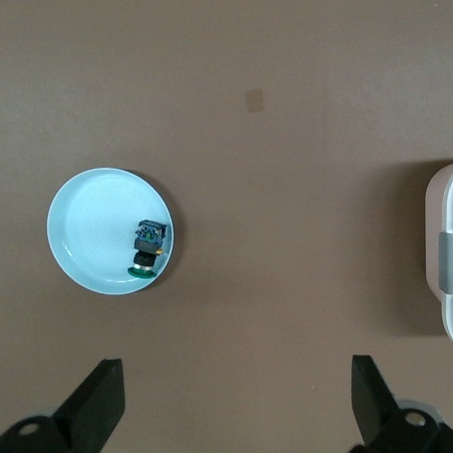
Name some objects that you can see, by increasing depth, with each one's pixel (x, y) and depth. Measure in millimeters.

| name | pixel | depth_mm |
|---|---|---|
| small toy figure | [151, 234] | 539 |
| light blue plate | [92, 222] | 569 |

